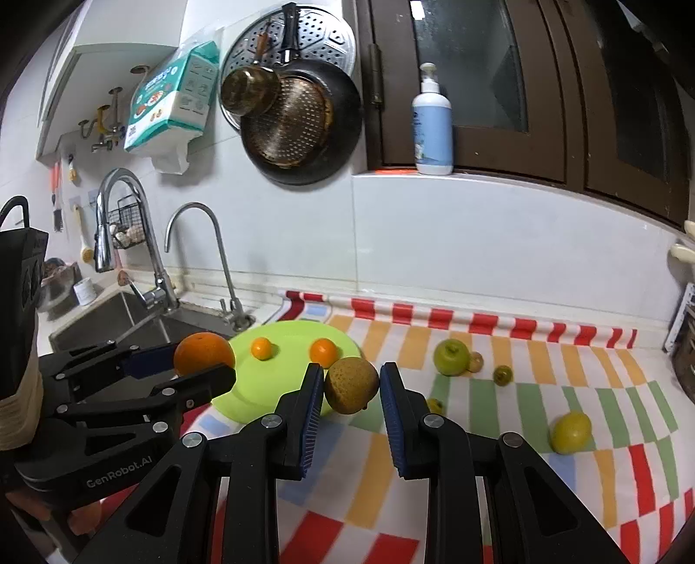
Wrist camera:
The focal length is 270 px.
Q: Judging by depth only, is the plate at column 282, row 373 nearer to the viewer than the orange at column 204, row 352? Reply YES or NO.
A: NO.
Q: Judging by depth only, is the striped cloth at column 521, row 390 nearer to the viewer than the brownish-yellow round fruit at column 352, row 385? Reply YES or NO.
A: NO.
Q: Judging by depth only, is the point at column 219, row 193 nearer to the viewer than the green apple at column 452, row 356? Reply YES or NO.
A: NO.
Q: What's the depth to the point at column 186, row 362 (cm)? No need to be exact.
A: The camera is 14 cm from the point at column 186, row 362.
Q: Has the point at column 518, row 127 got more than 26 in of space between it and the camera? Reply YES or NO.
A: NO.
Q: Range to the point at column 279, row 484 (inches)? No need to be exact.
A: I'd estimate 8 in.
